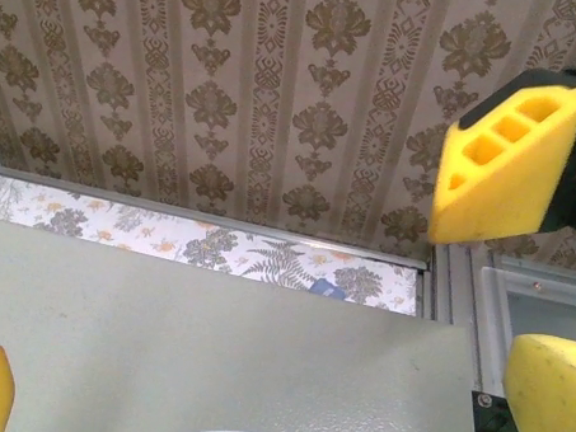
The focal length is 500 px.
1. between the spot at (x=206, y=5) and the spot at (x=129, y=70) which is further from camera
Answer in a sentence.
Between the spot at (x=206, y=5) and the spot at (x=129, y=70), the more distant from the lens is the spot at (x=129, y=70).
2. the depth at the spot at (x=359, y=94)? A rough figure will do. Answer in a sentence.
Along the camera's viewing axis, the spot at (x=359, y=94) is 0.57 meters out.
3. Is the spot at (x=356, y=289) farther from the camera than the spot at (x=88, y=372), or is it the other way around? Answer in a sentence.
For the spot at (x=356, y=289) versus the spot at (x=88, y=372), the deeper object is the spot at (x=356, y=289).
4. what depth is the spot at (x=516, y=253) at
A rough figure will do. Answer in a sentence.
The camera sees the spot at (x=516, y=253) at a depth of 0.70 meters.
